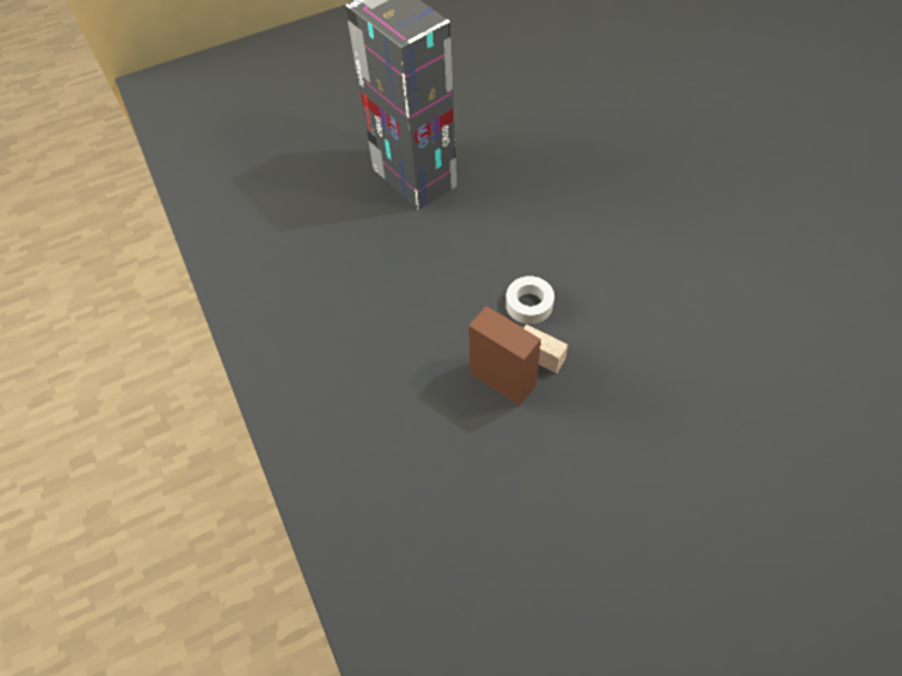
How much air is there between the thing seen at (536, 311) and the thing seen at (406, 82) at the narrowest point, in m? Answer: 0.175
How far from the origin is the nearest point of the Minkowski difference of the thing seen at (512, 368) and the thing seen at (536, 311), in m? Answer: 0.059
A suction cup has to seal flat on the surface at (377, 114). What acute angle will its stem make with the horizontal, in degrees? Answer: 0
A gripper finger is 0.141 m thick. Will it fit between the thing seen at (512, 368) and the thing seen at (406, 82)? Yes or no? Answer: Yes
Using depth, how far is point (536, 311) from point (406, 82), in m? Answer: 0.286
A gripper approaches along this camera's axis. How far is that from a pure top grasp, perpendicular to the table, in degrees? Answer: 33
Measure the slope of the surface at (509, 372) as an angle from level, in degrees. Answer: 90
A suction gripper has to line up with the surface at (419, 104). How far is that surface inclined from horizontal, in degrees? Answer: 90
